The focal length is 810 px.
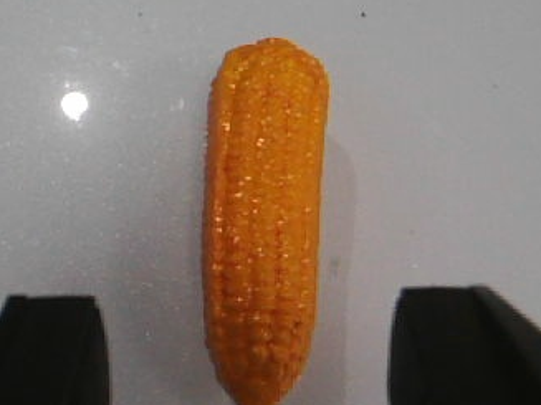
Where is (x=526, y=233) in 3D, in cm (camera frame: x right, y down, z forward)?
(9.6, 1.1, 31.5)

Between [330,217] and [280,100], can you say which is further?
[330,217]

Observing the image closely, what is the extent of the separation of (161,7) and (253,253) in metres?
0.143

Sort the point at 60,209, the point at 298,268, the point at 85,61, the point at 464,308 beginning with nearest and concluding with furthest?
the point at 464,308, the point at 298,268, the point at 60,209, the point at 85,61

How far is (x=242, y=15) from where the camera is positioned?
0.355m

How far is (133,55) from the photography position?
1.134 feet

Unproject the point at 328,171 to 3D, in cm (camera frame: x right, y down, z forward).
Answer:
(2.3, -1.3, 32.4)

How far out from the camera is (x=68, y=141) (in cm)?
32.8

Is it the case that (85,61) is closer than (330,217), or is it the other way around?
(330,217)

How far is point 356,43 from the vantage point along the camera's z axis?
0.349 m

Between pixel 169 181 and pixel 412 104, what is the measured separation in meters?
0.105

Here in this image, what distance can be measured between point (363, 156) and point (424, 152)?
0.96 inches

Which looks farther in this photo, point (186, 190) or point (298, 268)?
point (186, 190)

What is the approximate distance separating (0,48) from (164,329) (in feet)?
0.478

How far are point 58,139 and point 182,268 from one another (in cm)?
7.7

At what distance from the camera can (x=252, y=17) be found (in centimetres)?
35.5

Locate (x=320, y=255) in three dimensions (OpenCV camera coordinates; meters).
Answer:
(0.019, 0.020, 0.310)

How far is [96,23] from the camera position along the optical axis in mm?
352

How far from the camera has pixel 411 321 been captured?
4.24 inches

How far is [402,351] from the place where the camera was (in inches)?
4.33

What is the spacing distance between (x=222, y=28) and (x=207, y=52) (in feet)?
0.045

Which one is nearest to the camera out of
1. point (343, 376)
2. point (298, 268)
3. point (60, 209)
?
point (298, 268)

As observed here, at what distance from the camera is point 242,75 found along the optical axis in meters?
0.295
